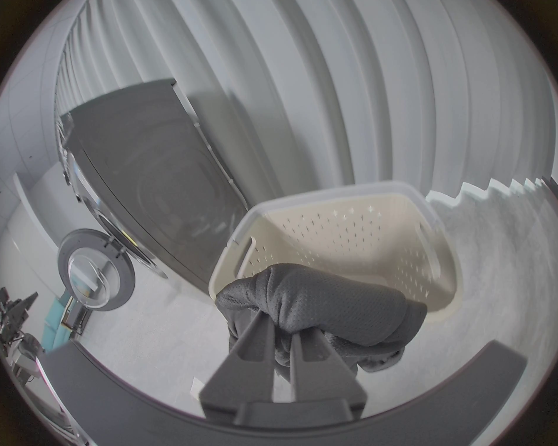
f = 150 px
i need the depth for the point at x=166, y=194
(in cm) approximately 35.8 cm
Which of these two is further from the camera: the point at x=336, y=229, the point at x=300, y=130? the point at x=300, y=130
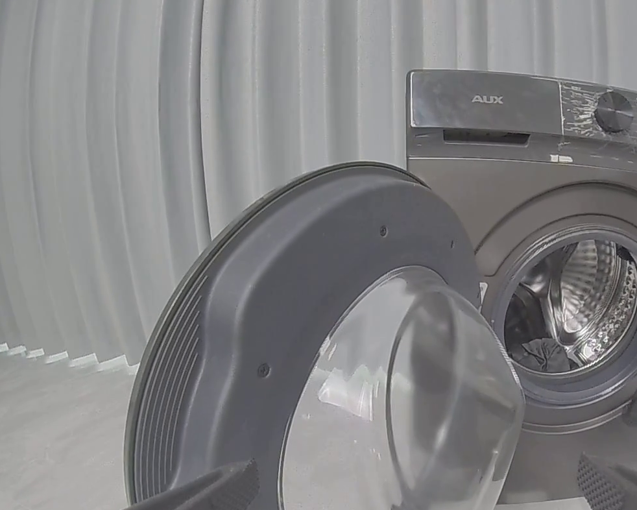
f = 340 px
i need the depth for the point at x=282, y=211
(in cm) approximately 20.1 cm
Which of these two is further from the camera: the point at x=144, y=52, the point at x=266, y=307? the point at x=144, y=52
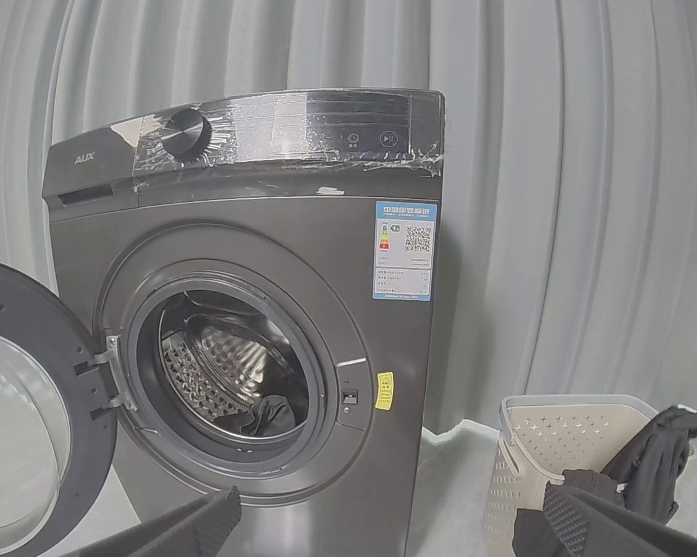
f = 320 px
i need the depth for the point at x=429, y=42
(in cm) approximately 83.5 cm
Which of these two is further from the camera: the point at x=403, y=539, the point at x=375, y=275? the point at x=403, y=539
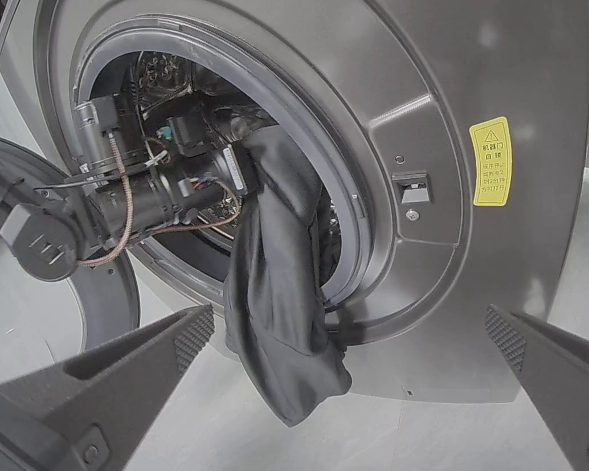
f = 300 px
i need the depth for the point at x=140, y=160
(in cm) approximately 23.7 cm
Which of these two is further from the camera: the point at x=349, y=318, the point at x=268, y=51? the point at x=349, y=318
